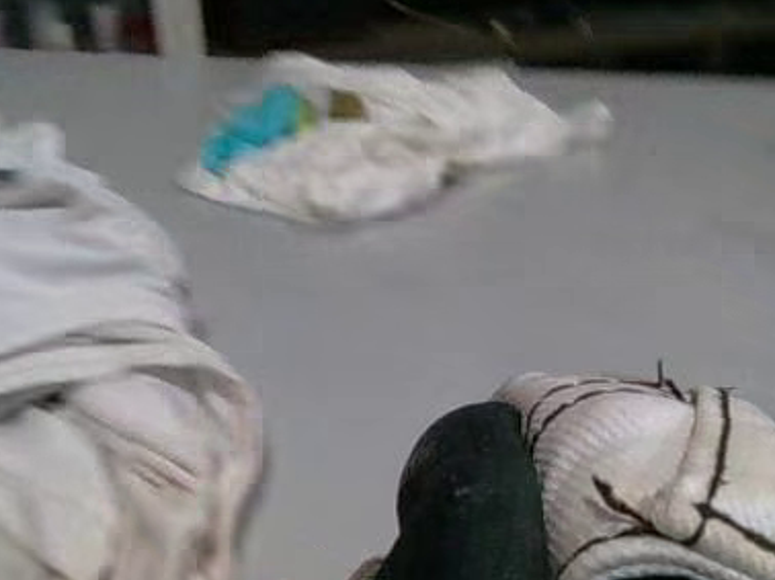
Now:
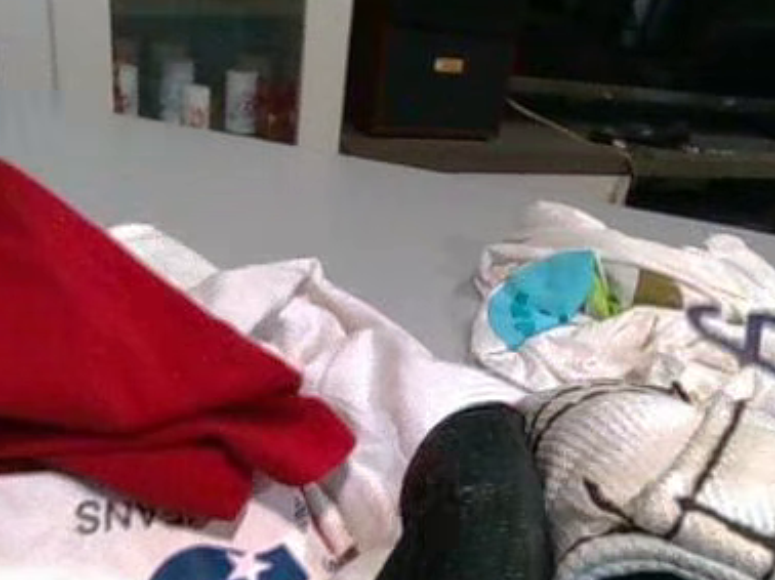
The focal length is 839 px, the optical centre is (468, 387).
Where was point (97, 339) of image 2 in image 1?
out of view
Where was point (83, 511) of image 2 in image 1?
out of view
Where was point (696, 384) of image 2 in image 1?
[355, 174]
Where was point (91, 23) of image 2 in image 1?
out of view
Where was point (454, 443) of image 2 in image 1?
on the gripper
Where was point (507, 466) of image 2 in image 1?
on the gripper
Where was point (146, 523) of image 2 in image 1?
out of view
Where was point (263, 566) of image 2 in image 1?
out of view
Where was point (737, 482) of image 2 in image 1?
on the gripper
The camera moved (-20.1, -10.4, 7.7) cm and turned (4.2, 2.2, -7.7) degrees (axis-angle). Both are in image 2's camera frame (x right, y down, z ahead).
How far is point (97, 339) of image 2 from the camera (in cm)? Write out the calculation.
Same point in image 1: out of view, so can't triangulate
Estimated depth ≈ 21.8 cm
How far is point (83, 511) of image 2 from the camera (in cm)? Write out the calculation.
Same point in image 1: out of view, so can't triangulate
Estimated depth ≈ 22.7 cm
